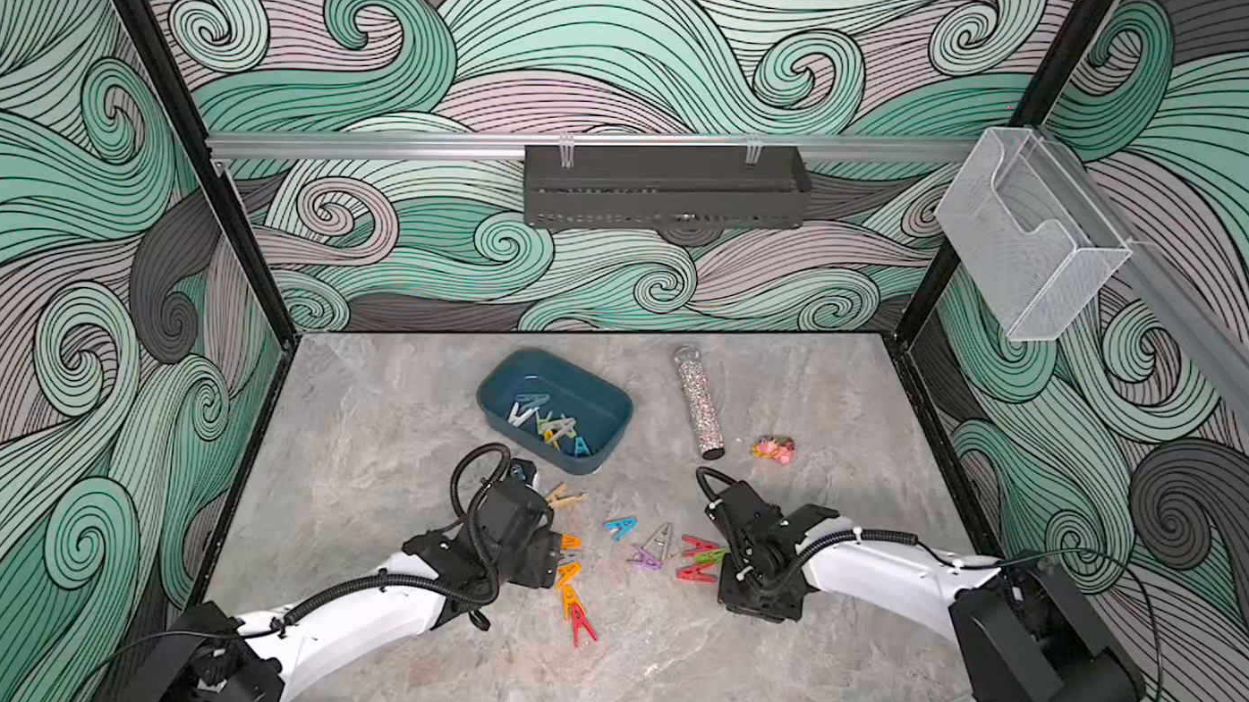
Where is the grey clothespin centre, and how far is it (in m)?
(659, 545), 0.950 m
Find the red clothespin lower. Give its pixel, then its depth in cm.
(580, 619), 87.8 cm
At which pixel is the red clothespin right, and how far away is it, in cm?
(694, 545), 95.2 cm
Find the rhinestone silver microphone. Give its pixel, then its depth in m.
(710, 437), 1.044 m
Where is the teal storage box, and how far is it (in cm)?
(560, 412), 111.1 cm
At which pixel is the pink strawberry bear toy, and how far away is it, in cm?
(771, 446), 103.6 cm
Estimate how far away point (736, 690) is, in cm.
83.0
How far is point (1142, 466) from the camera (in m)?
0.774
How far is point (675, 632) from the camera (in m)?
0.876
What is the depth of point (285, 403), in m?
1.136
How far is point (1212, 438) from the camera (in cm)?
68.6
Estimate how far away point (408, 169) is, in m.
1.022
